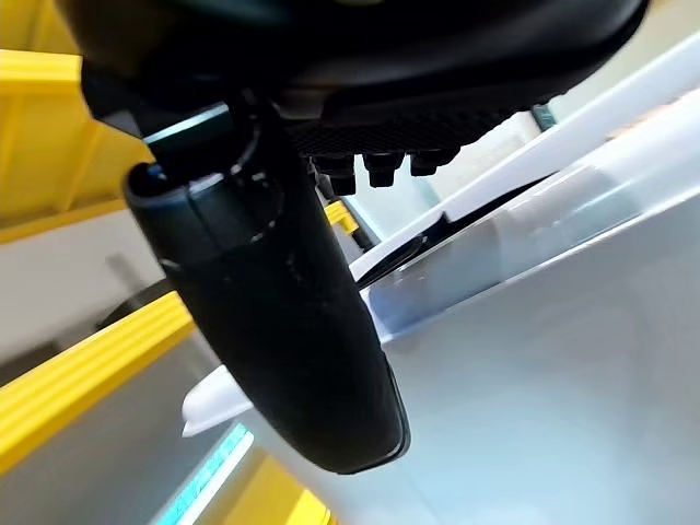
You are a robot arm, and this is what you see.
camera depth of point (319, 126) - 2.5 in
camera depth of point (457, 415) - 4.9 in
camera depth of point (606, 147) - 3.5 in
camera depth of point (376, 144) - 2.9 in
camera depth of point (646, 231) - 3.2 in
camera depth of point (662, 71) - 13.7 in
